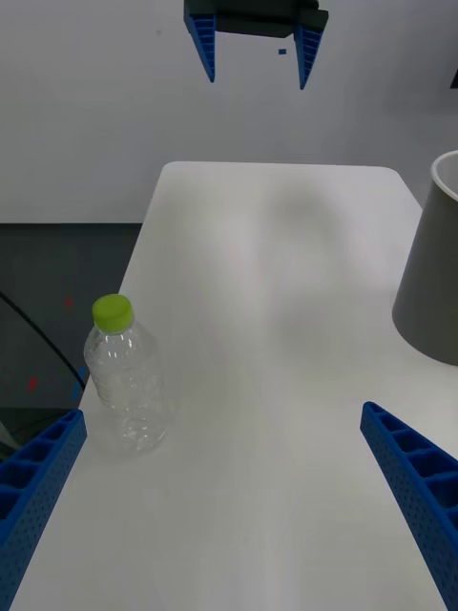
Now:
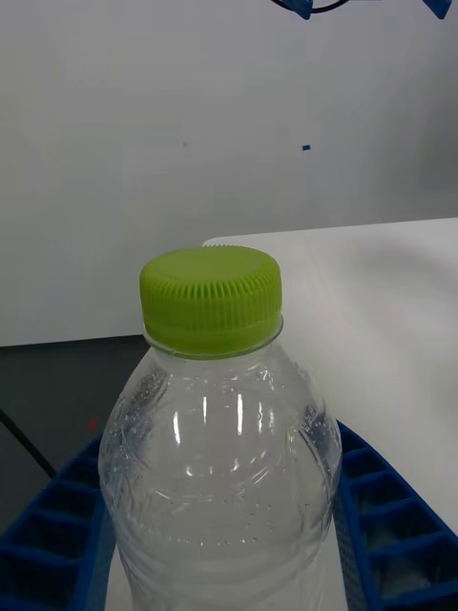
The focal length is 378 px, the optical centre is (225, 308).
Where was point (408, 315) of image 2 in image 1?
[290, 260]
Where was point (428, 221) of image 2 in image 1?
[352, 168]
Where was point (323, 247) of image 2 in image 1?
[258, 186]
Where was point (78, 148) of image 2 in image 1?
[44, 21]
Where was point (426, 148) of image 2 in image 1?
[399, 66]
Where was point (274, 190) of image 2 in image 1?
[246, 94]
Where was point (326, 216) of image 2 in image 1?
[294, 126]
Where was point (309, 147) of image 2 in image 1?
[285, 51]
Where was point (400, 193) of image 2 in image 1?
[367, 111]
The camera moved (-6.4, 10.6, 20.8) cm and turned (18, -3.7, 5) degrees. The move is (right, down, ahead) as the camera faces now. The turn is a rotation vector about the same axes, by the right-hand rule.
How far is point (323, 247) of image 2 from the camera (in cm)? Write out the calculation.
In image 1: (258, 186)
Lens distortion: small
With the camera's turn undone = (258, 186) rotated by (-18, 3.7, -5) degrees = (275, 305)
Disparity in y = 305 − 247 = 58 px
Pixels from centre = 305 − 308 = -3 px
Depth = (focal length × move down − pixels from centre × move ahead) / disparity = (378 × 10.6 − (-3) × 20.8) / 58 = (4006.8 − (-62.4)) / 58 = 4069.2 / 58 = 70.2 cm
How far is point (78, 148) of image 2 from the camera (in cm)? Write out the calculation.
In image 1: (44, 21)
Lens distortion: too large to triangulate
Depth by eye ≈ 148.1 cm
